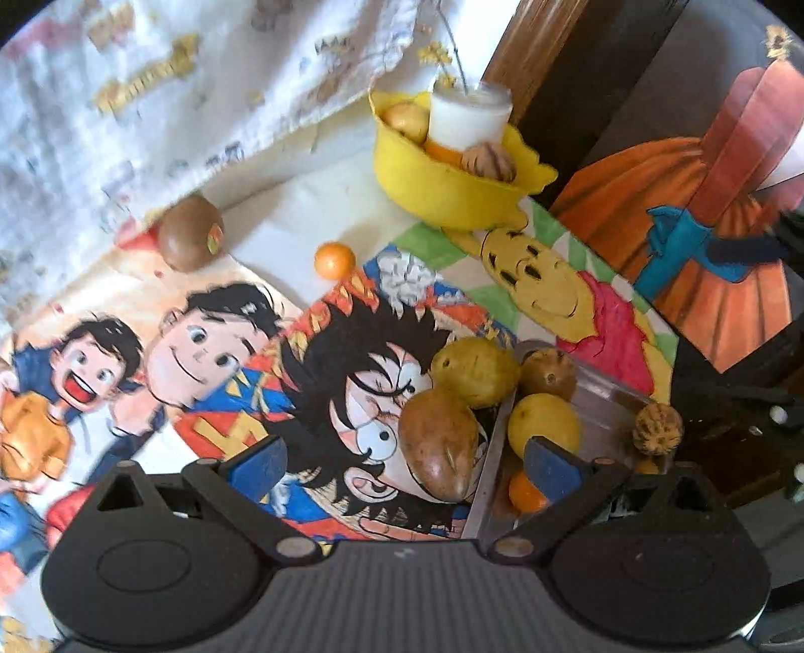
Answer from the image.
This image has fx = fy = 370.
need distance the brown oblong fruit at 437,442 to the hanging cloth at 176,86
Measure in millimeters.
Answer: approx. 269 mm
Quick one: depth of the kiwi at 191,239, in millimeters?
Answer: approx. 243 mm
Distance from the yellow bowl at 447,186 to the greenish pear at 475,372, in millimeters?
Answer: approx. 182 mm
What's the grasp width for the small orange at 334,259, in millimeters?
Answer: approx. 35 mm
Of the lemon at 543,425 and the yellow bowl at 447,186, which has the smaller depth?
Answer: the lemon
I'm trying to tell which is farther from the camera, the brown round fruit at 548,374 or the brown oblong fruit at 437,442.
Answer: the brown round fruit
